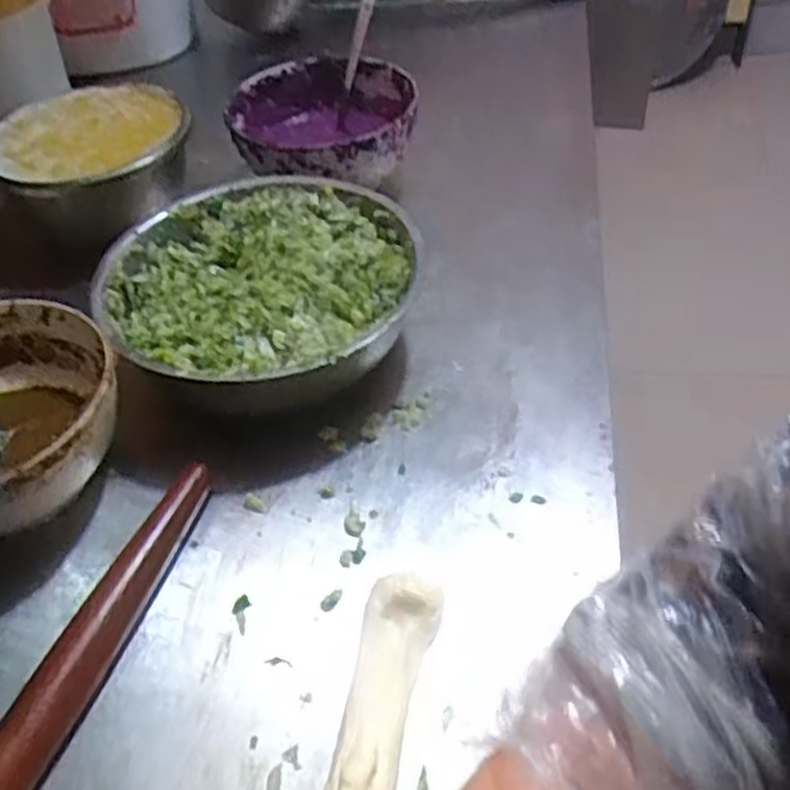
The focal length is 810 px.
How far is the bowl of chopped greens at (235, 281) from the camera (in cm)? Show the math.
Endpoints: (89, 296), (415, 296)
Real size ~ 24.7 cm
Apparent size = 415 - 89 = 326 px
Depth = focal length * real size / apparent size = 810 * 24.7 / 326 = 61.4 cm
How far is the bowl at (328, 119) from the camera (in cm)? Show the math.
Endpoints: (224, 121), (415, 121)
Real size ~ 18.2 cm
Apparent size = 415 - 224 = 191 px
Depth = focal length * real size / apparent size = 810 * 18.2 / 191 = 77.2 cm
